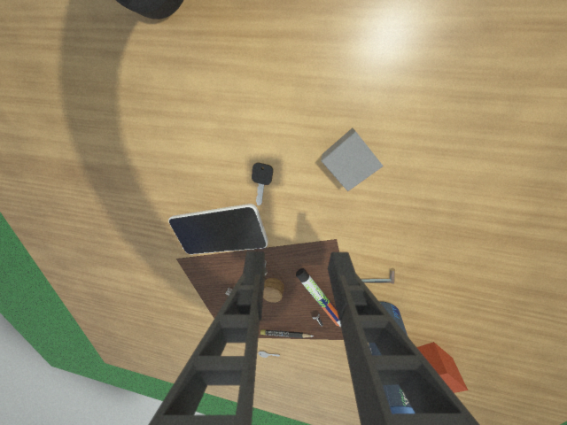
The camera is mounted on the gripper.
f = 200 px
At what distance from the camera does the hex key at (382, 280) appear?

About 295mm.

I need to know which of the pencil at (284, 334) and the cylinder at (273, 289) is farther from the camera.

The pencil.

Is the spot at (335, 364) less than 1000mm out from the lens?

Yes.

What is the depth value of the marker at (318, 295)?

About 318mm.

Which is the more faraway one, the block at (351, 160) or the bolt at (315, 316)?

The bolt.

Depth check: which is nearer the camera, the spot at (75, 7) or the spot at (156, 241)?

The spot at (75, 7).

